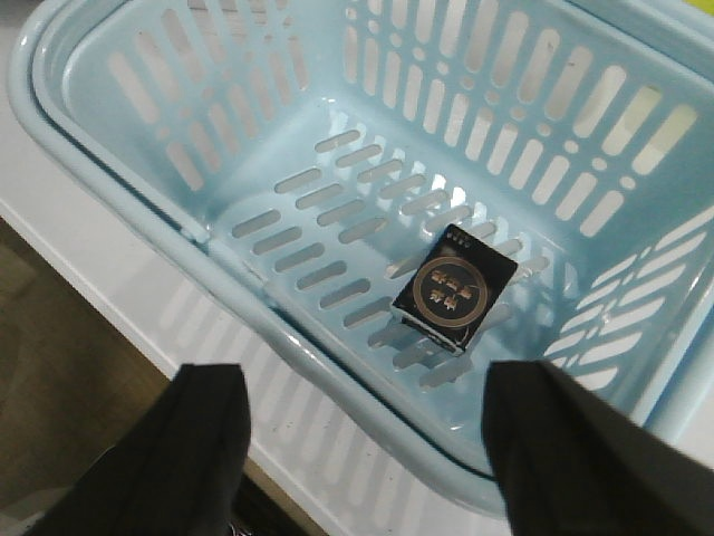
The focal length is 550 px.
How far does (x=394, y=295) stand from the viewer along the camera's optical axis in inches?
15.34

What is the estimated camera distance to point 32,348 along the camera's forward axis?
115.4 centimetres

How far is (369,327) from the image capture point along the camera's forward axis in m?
0.381

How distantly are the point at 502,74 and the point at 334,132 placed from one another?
6.12 inches

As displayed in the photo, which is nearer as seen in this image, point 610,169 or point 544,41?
point 544,41

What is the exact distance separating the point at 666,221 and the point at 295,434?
0.840 ft

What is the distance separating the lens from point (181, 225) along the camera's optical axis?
21.7 centimetres

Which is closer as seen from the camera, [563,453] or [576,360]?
[563,453]

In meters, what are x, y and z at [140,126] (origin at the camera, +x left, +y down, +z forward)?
(0.124, -0.075, 0.321)

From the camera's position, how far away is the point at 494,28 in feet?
1.006

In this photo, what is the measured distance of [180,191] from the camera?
382 mm

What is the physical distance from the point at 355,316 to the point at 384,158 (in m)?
0.131

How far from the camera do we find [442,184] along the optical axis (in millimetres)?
421

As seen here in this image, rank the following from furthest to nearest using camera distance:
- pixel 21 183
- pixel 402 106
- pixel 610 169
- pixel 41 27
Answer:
pixel 21 183 > pixel 402 106 > pixel 610 169 > pixel 41 27

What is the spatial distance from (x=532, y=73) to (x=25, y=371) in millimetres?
1181

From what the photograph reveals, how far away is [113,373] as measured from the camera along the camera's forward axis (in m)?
1.127

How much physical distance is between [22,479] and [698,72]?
123.7cm

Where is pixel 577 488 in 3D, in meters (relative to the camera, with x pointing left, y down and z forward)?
(-0.031, 0.033, 0.078)

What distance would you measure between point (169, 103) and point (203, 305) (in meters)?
0.144

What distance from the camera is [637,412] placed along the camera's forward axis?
18.4 centimetres

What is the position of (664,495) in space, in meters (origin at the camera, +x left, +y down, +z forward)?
(-0.038, 0.029, 0.067)

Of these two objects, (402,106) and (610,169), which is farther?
(402,106)

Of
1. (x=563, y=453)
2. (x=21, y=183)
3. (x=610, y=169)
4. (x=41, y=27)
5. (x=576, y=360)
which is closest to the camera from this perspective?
(x=563, y=453)
